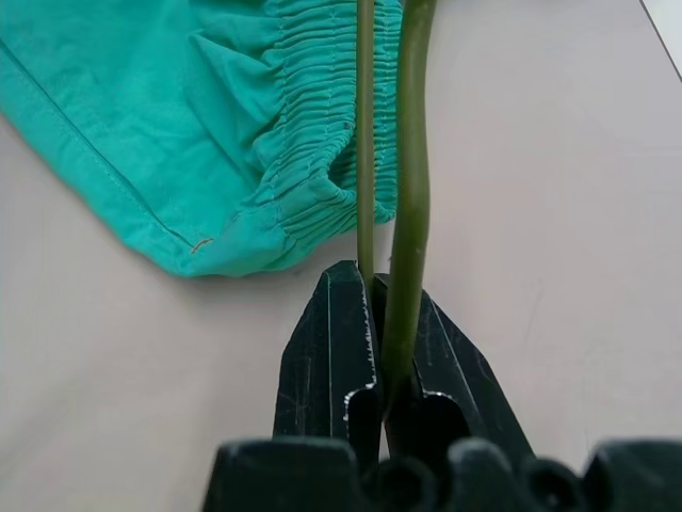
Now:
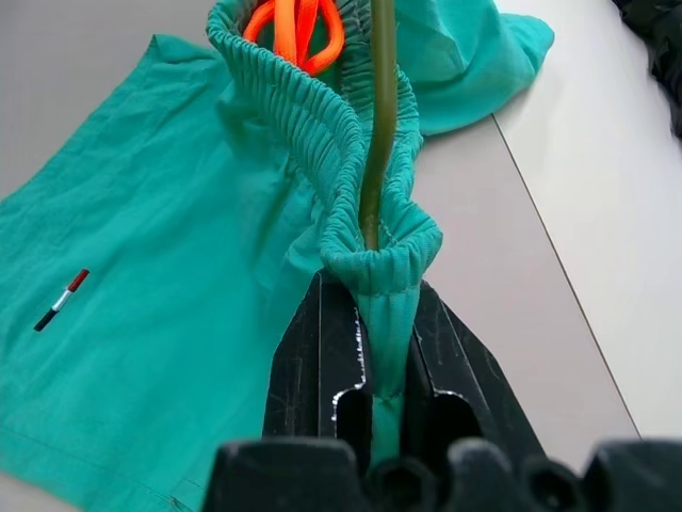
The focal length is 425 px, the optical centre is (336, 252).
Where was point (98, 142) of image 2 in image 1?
out of view
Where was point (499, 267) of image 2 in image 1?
[638, 121]
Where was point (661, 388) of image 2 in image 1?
out of view
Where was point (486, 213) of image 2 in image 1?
[617, 54]
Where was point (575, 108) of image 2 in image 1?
out of view
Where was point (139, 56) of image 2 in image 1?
out of view
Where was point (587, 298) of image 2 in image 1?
out of view
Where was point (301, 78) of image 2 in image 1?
out of view
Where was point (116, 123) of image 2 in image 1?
out of view
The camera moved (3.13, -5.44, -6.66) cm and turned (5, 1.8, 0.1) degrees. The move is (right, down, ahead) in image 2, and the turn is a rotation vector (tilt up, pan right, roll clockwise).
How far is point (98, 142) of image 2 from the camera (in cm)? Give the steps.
Same point in image 1: out of view, so can't triangulate
Depth by eye: about 24.9 cm
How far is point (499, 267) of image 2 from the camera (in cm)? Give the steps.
Same point in image 1: (638, 121)
Lens distortion: small
With the camera's turn undone = (638, 121) rotated by (-5, -1.8, -0.1) degrees = (612, 162)
Shift in x = 612 - 499 = 113 px
Pixels from centre = 612 - 336 = 276 px
Depth = (focal length * move right - pixels from centre * move ahead) / shift = (425 * 3.13 - 276 * (-6.66)) / 113 = (1330.25 - (-1838.16)) / 113 = 3168.41 / 113 = 28.0 cm
